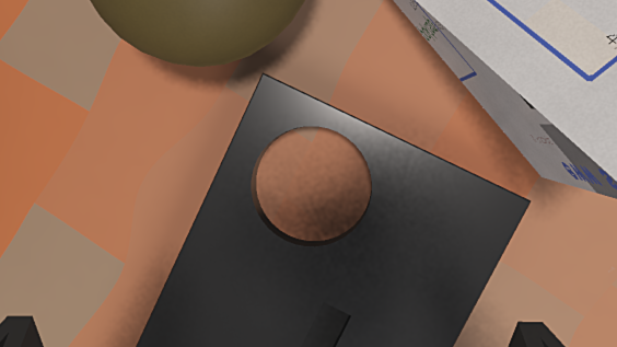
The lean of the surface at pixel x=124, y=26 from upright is 27°.
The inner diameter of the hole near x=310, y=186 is 4.0 cm.
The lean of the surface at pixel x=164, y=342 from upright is 90°.
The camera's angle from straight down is 6°.
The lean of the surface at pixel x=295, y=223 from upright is 90°.
